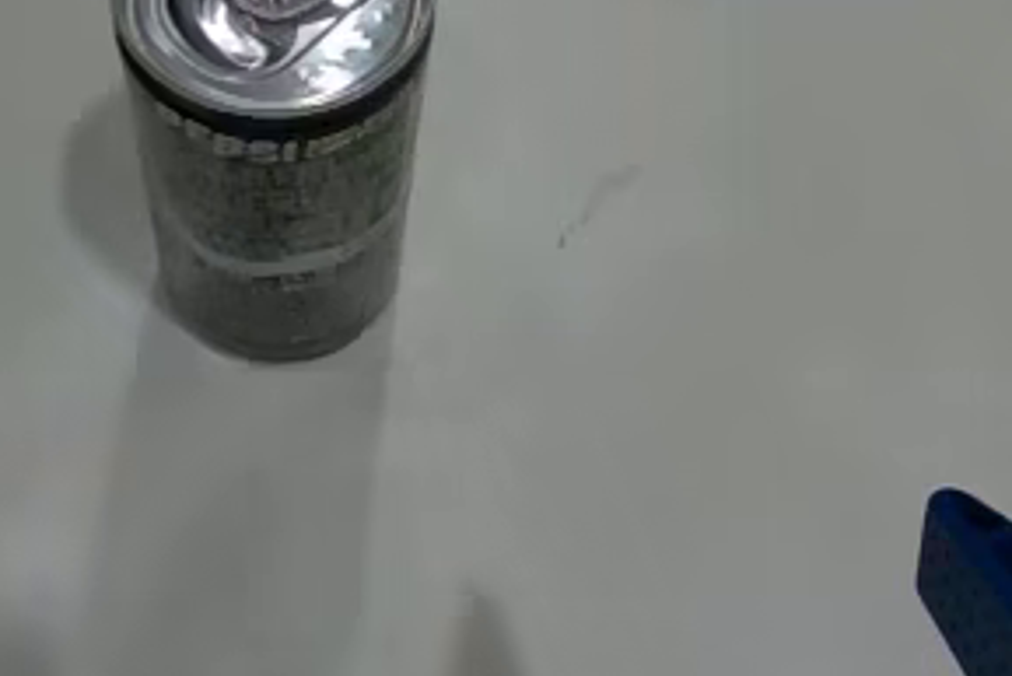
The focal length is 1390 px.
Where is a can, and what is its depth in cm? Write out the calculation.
Pixel: (278, 148)
Opposite edges: (131, 108), (421, 108)
Size in the image = 421 − 131 = 290 px
True size ≈ 4.7 cm
Depth = focal length × true size ÷ size in the image = 1390 × 4.7 ÷ 290 = 22.5 cm
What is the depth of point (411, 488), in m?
0.28
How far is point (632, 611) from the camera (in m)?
0.27
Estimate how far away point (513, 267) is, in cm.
30.3
